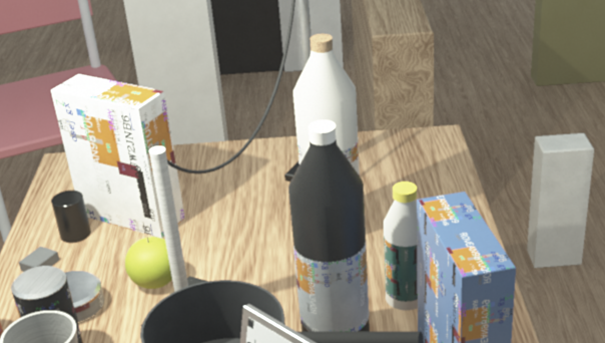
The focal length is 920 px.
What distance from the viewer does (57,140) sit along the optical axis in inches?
95.77

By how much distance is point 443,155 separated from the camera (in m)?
1.58

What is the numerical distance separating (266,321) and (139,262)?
0.43 m

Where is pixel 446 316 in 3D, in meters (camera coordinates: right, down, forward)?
(0.160, 0.161, 1.014)

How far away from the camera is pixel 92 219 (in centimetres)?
148.7

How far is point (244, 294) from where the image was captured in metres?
1.16

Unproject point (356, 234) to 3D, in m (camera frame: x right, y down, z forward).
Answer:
(0.063, 0.073, 1.071)

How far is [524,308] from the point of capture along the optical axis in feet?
3.98

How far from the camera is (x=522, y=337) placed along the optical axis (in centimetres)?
116.5

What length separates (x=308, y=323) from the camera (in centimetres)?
114.0

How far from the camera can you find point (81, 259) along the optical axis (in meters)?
1.39

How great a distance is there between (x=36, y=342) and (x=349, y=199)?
1.363ft

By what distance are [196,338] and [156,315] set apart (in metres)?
0.09

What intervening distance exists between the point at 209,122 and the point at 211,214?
109.8 cm
